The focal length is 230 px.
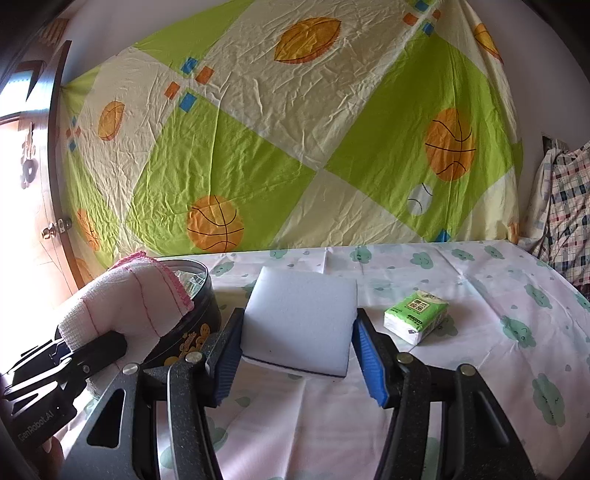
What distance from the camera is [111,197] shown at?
1.596 ft

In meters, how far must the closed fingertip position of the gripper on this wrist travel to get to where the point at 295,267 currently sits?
0.300

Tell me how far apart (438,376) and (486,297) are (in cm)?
27.8

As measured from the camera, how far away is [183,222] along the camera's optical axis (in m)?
0.494

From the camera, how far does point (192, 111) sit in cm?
38.2

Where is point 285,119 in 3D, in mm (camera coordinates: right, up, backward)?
(-23, 257, -379)

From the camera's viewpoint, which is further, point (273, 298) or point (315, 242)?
point (315, 242)

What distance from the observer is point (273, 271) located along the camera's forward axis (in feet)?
0.421

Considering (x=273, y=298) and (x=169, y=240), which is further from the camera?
(x=169, y=240)

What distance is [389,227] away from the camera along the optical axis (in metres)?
0.460

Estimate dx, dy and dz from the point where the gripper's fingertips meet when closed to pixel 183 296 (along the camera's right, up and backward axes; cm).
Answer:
(-7.7, 0.8, -0.6)

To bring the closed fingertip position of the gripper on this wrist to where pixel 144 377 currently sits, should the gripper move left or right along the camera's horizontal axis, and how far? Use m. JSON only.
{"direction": "left", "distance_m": 0.060}

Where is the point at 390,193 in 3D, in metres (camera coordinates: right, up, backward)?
(0.194, 0.127, -0.434)

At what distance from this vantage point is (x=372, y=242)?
48.1 cm

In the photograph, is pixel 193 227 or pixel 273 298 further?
pixel 193 227

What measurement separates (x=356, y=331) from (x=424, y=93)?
19.19 inches

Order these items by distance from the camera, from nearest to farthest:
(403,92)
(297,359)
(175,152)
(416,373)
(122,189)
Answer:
(416,373), (297,359), (403,92), (175,152), (122,189)

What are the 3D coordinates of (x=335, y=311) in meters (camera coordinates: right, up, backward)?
(0.019, -0.028, -0.108)

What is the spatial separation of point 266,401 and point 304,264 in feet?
0.953

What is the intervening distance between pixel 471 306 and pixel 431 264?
0.452 ft

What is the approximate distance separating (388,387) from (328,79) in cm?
46.8

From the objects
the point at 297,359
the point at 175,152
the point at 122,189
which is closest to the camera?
the point at 297,359

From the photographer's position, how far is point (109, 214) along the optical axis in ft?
1.676

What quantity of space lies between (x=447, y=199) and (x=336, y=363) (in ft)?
1.552

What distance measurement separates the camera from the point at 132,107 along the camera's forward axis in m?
0.378

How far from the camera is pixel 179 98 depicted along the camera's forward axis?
36.9 cm

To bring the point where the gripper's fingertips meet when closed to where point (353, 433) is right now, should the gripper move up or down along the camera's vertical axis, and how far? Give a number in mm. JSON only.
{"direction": "down", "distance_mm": 101}
